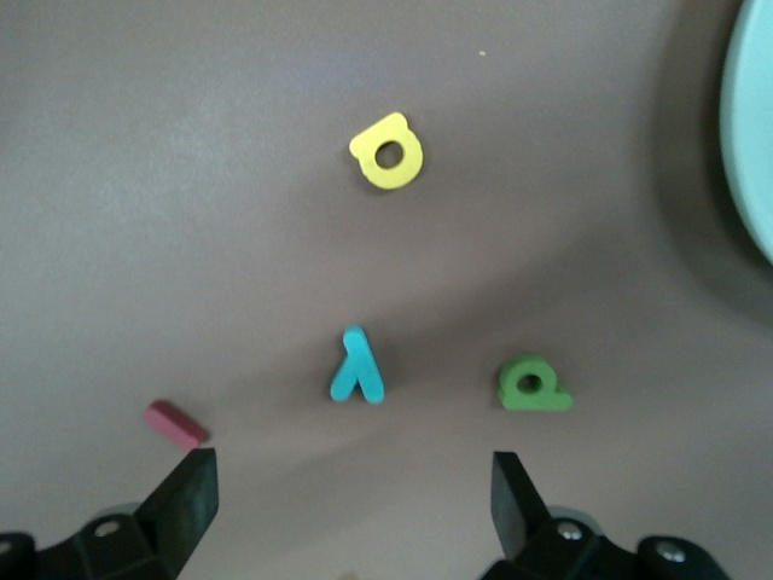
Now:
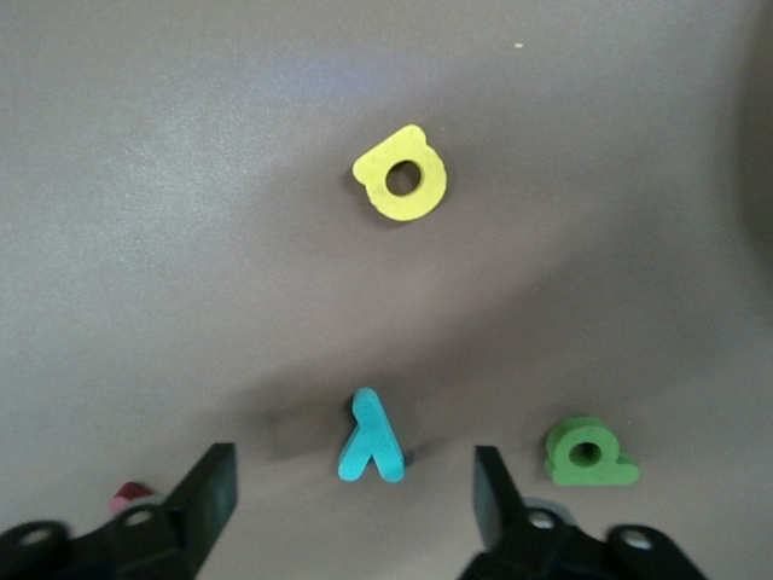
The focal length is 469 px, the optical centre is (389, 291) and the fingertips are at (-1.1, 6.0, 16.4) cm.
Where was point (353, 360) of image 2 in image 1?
[344, 302]
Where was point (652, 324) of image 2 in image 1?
[585, 280]
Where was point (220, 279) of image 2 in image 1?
[239, 233]
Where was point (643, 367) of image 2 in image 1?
[577, 315]
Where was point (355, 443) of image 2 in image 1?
[344, 370]
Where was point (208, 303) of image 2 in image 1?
[229, 252]
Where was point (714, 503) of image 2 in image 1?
[633, 429]
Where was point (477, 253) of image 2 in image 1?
[447, 217]
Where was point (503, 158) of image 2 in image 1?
[468, 142]
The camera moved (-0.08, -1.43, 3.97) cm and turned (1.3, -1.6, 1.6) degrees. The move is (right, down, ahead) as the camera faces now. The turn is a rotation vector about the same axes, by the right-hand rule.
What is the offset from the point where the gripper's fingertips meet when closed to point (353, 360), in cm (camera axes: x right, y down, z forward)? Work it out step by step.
Same point in image 1: (344, 302)
Lens distortion: small
Without the rotation = (344, 302) rotated by (-1.3, 1.6, -1.6) degrees = (358, 314)
Shift in y = 314 − 360 = -46 px
Pixels from centre = 314 − 291 = 23 px
Depth = (focal length × move down − pixels from centre × move ahead) ÷ shift = (469 × (-1.43) − 23 × 3.97) ÷ (-46) = (-670.67 − 91.31) ÷ (-46) = -761.98 ÷ (-46) = 16.6 cm
Right of the camera = (x − centre x) × depth ÷ focal length = (353 − 389) × 16.6 ÷ 469 = -1.3 cm
Down from the camera = (y − centre y) × depth ÷ focal length = (360 − 291) × 16.6 ÷ 469 = 2.4 cm
From the fingertips = (right, down, depth) − fingertips = (-1.3, 2.4, 16.6) − (-1.1, 6.0, 16.4) = (-0.2, -3.6, 0.2) cm
Between the fingers? no
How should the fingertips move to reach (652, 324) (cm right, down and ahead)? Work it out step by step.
Same point in image 1: (585, 280)
Lens distortion: small
Without the rotation = (585, 280) rotated by (-1.3, 1.6, -1.6) degrees = (600, 285)
Shift in x = 600 − 652 = -52 px
Pixels from centre = 600 − 389 = 211 px
Depth = (focal length × move right − pixels from centre × move ahead) ÷ shift = (469 × (-0.08) − 211 × 3.97) ÷ (-52) = (-37.52 − 837.67) ÷ (-52) = -875.19 ÷ (-52) = 16.8 cm
Right of the camera = (x − centre x) × depth ÷ focal length = (652 − 389) × 16.8 ÷ 469 = 9.4 cm
Down from the camera = (y − centre y) × depth ÷ focal length = (324 − 291) × 16.8 ÷ 469 = 1.2 cm
From the fingertips = (right, down, depth) − fingertips = (9.4, 1.2, 16.8) − (-1.1, 6.0, 16.4) = (10.5, -4.8, 0.4) cm
Between the fingers? no
